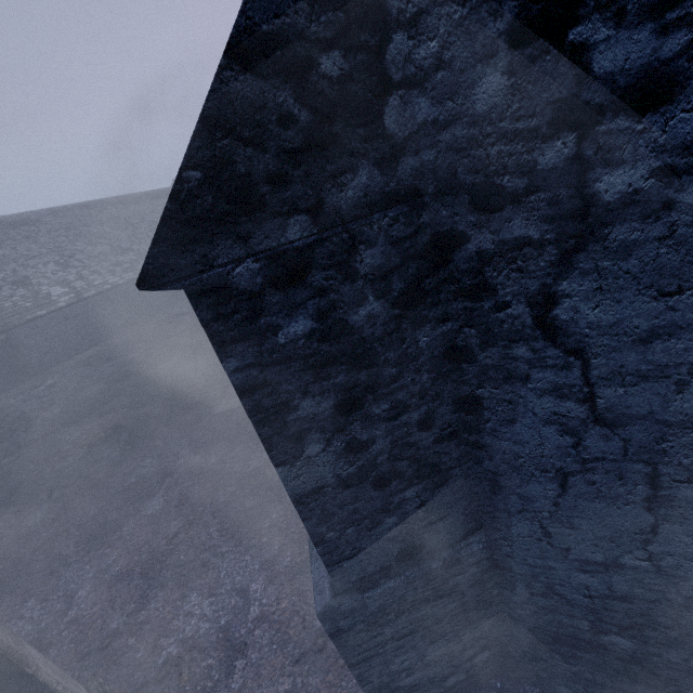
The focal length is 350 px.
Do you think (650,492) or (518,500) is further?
(518,500)

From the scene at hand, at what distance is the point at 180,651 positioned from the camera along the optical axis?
4695mm

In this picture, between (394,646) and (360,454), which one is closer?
(360,454)

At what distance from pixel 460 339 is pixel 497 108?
1047 millimetres

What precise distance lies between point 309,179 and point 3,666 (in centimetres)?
507

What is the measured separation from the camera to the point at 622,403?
5.70 feet

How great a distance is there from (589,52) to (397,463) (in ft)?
6.77

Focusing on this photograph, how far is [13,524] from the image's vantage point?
26.8 feet

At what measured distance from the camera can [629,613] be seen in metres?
2.44

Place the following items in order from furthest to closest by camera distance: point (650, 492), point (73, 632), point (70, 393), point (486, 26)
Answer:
point (70, 393) > point (73, 632) > point (650, 492) > point (486, 26)

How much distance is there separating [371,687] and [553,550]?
81.4 inches

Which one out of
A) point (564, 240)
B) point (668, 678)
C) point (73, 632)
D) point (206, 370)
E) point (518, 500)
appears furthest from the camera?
point (206, 370)

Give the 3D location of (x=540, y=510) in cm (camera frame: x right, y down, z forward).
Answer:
(129, 109, 229)

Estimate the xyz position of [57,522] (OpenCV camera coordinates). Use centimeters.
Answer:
(-649, 396, 779)

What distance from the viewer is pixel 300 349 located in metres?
1.75

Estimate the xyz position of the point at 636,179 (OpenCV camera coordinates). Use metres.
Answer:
(1.09, -0.63, 1.30)

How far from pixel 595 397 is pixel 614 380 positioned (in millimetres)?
131

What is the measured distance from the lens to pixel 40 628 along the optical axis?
18.3 feet

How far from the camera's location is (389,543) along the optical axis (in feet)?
7.96

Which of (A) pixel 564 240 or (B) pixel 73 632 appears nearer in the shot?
(A) pixel 564 240

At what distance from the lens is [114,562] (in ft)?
20.8

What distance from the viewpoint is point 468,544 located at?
2.66 metres

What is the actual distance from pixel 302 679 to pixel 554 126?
562cm
